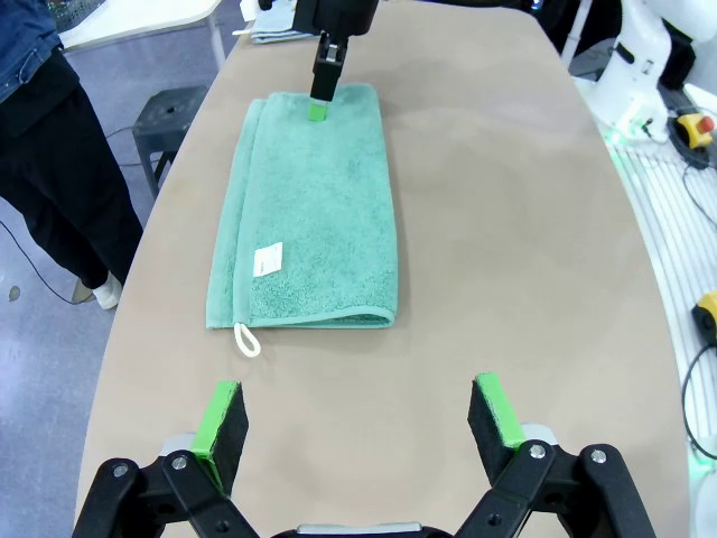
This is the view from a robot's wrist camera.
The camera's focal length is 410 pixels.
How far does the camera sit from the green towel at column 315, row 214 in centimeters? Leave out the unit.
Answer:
42.3
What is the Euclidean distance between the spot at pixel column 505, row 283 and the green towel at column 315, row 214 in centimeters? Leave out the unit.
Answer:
20.8
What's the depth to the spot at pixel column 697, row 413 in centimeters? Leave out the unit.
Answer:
43.3
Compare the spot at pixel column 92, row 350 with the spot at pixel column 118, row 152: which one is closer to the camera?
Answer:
spot at pixel column 92, row 350
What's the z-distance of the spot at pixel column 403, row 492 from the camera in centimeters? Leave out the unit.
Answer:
29.1
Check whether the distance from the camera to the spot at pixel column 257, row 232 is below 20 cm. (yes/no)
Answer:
no
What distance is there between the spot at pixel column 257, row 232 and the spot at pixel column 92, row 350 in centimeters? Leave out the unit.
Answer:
124.9
